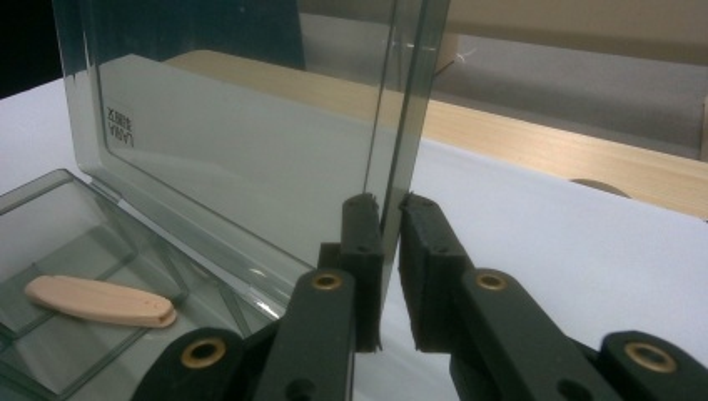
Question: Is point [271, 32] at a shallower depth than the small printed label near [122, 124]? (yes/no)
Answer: Yes.

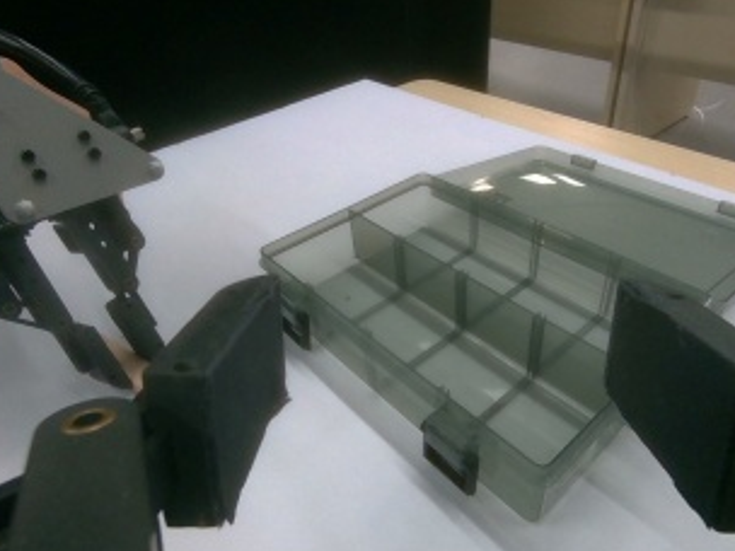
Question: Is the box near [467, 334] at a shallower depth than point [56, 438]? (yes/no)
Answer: No.

